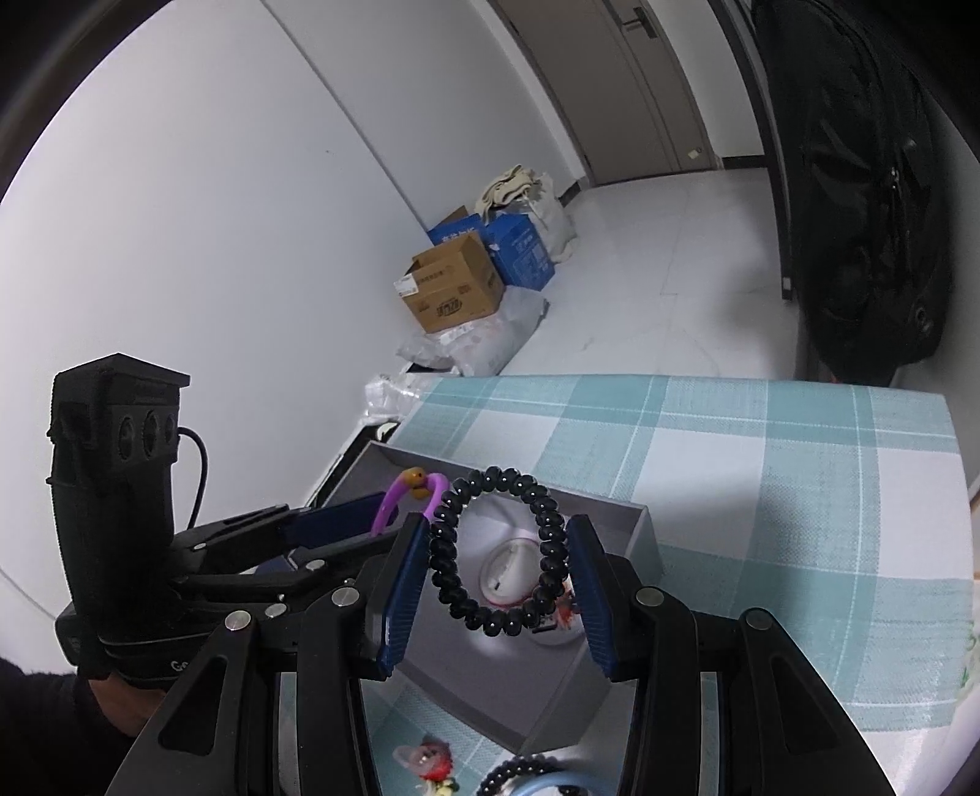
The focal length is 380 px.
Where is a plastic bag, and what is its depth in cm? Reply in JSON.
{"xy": [481, 346], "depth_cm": 104.0}
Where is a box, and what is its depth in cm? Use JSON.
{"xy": [451, 286], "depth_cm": 104.6}
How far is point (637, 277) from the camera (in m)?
1.131
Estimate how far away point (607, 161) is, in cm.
186.3
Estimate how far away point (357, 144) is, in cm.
93.7
